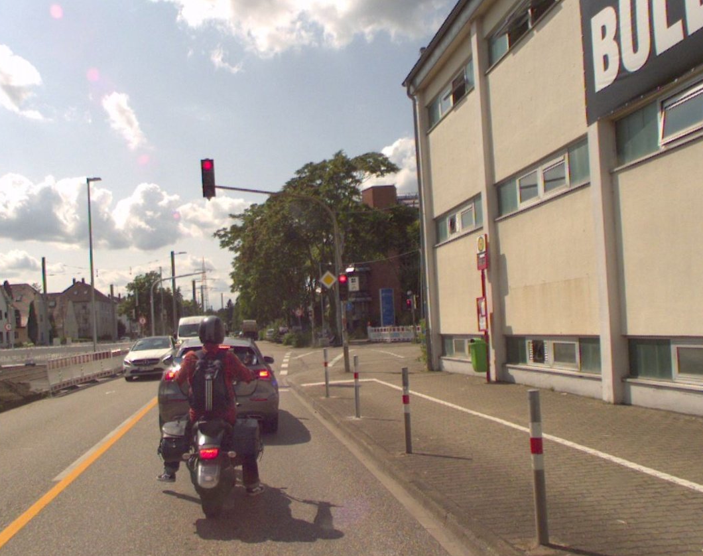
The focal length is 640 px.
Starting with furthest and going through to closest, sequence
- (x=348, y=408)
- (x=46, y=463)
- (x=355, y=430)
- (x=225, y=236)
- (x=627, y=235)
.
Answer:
(x=225, y=236), (x=348, y=408), (x=627, y=235), (x=355, y=430), (x=46, y=463)

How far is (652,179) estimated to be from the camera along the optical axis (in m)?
9.81

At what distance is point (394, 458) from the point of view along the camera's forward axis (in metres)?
7.07

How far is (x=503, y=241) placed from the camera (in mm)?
14576

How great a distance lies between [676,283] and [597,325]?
6.18ft

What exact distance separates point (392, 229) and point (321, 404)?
38542 mm

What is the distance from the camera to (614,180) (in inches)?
420

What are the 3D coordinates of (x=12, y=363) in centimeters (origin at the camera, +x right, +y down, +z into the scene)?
(-2119, 517, 3664)

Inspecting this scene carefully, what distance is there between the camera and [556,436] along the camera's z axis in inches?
310

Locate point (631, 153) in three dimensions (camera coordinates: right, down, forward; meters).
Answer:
(3.90, -1.74, 10.46)

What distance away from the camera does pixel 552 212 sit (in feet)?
41.0

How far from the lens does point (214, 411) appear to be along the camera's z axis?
540 centimetres

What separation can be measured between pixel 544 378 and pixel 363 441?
19.3 feet

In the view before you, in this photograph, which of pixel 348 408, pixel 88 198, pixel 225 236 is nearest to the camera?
pixel 348 408

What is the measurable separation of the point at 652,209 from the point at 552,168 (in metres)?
3.06

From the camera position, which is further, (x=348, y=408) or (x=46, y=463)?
(x=348, y=408)

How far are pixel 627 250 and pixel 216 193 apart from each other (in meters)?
12.1

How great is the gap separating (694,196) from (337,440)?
17.7 feet

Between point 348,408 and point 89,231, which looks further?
point 89,231

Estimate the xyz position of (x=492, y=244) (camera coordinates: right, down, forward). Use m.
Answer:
(2.87, -0.67, 14.91)

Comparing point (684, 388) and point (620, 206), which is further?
point (620, 206)

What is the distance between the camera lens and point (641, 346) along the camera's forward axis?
10253mm

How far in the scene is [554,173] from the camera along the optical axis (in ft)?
50.1
